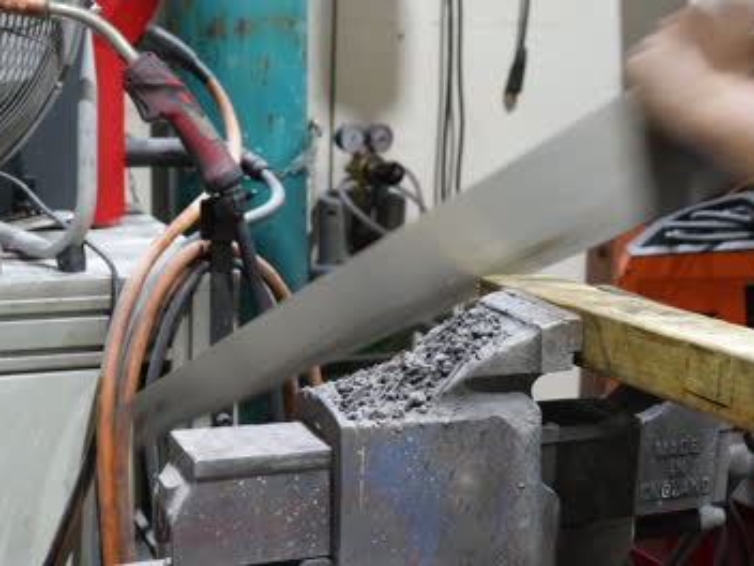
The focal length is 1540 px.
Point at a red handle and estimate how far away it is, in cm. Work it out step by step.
Pixel: (183, 121)
Endpoints: (136, 63), (234, 185)
Span in pixels = √((234 − 136)² + (185 − 63)²) = 156 px
Physical span ≈ 16.8 cm
Depth = focal length × physical span / span in pixels = 1540 × 16.8 / 156 = 165.8 cm
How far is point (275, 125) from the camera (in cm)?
210.7
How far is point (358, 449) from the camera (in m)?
1.16
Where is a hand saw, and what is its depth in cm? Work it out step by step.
Pixel: (448, 260)
Endpoints: (136, 419), (671, 144)
Span in pixels = √((671 − 136)² + (419 − 144)²) = 602 px
Physical span ≈ 48.6 cm
Depth = focal length × physical span / span in pixels = 1540 × 48.6 / 602 = 124.3 cm
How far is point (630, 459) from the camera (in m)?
1.26
